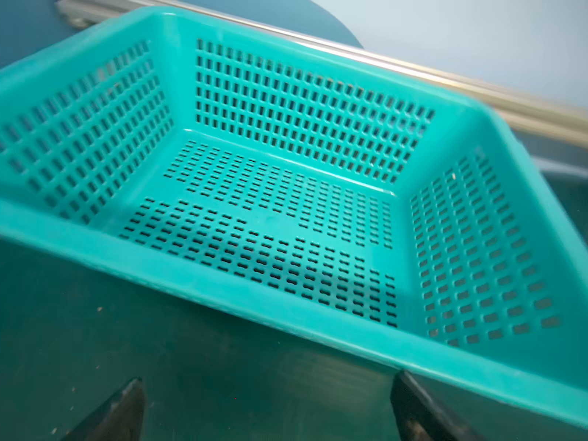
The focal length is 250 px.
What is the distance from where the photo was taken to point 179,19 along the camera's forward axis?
0.231 meters

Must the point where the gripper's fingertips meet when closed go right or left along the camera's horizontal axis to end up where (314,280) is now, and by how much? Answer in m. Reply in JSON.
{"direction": "right", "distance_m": 0.028}

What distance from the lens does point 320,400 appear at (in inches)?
6.68

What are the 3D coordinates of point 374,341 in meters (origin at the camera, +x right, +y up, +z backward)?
(0.033, -0.048, -0.104)

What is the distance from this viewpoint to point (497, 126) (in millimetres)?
234

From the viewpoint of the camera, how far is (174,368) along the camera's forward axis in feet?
0.514

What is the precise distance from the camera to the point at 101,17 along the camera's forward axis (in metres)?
0.276

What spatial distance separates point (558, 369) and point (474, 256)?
0.082 m

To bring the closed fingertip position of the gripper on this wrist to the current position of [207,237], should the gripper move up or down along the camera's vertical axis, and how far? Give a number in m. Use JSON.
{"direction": "up", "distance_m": 0.042}

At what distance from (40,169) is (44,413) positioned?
143 mm

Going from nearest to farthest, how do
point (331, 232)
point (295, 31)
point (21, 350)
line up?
point (21, 350), point (331, 232), point (295, 31)

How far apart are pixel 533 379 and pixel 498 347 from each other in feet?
0.165

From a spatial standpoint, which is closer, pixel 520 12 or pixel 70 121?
pixel 70 121

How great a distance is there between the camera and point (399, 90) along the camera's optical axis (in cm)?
25.6

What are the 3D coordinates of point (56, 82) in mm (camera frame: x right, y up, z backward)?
(-152, 82, -147)

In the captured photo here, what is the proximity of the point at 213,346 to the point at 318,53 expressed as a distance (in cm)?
25.9

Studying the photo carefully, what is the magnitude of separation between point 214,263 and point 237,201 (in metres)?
0.071

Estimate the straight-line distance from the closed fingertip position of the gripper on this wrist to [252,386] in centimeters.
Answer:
9.2

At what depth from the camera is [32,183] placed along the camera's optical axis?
0.143m

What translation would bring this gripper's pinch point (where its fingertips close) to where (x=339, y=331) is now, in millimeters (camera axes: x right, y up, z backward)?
(30, 14, -13)

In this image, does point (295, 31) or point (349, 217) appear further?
point (295, 31)

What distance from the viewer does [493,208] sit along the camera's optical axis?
0.670 ft

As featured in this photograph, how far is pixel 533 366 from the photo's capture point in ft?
0.459

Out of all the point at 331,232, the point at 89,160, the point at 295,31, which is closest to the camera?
the point at 89,160

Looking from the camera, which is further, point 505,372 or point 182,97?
point 182,97

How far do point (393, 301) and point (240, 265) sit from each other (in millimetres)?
140

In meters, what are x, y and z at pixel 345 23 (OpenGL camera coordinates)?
(0.060, 0.222, -0.325)
